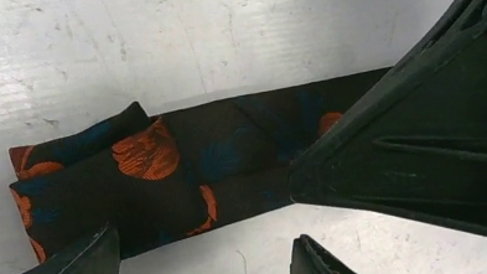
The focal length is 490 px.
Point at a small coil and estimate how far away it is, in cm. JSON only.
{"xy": [104, 187], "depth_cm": 17.7}
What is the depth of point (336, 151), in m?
0.16
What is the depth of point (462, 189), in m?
0.15
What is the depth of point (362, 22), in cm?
24.2
